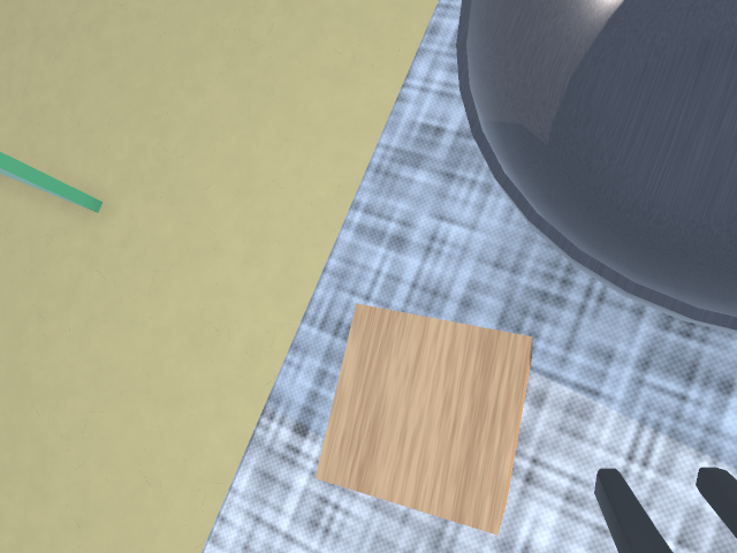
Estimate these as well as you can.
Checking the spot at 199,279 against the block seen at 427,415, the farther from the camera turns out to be the spot at 199,279.
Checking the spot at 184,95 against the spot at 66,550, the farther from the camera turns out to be the spot at 184,95.
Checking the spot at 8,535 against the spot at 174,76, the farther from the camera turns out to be the spot at 174,76.
